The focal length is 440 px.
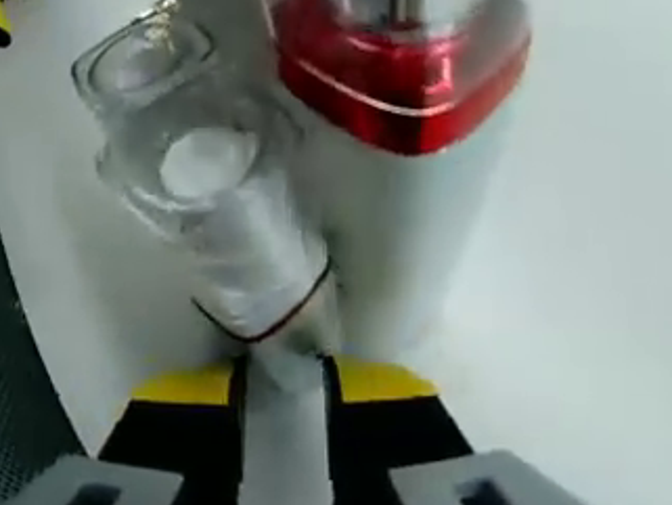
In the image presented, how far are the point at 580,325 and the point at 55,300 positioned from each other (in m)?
0.234

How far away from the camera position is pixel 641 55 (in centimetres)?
23.3

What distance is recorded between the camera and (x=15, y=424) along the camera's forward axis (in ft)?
0.523

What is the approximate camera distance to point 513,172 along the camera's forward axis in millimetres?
199

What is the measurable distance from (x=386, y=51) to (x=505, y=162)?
167 mm

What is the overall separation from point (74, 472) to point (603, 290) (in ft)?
0.633

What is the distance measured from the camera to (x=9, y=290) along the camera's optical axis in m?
0.206

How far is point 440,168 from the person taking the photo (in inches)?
2.80

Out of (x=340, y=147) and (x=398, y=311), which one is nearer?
(x=340, y=147)

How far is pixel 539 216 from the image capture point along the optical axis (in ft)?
0.613

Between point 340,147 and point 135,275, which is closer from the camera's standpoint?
point 340,147

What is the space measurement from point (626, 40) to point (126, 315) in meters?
0.356

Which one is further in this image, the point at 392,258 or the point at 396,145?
the point at 392,258

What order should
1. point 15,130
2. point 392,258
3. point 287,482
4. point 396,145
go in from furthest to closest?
point 15,130 → point 287,482 → point 392,258 → point 396,145

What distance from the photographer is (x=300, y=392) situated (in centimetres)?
15.9

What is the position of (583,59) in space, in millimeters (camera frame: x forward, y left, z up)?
(233, -165, 113)

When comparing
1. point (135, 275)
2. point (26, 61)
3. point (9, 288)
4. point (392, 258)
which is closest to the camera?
point (392, 258)

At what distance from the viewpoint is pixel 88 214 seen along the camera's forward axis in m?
0.204

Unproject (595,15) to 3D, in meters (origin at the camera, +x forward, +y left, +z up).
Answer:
(0.256, -0.204, 0.163)

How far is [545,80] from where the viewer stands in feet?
0.741

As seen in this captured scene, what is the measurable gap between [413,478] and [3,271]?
0.257 metres

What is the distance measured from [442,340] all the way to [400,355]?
0.056ft

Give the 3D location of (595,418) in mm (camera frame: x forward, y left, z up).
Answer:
(144, -102, -70)
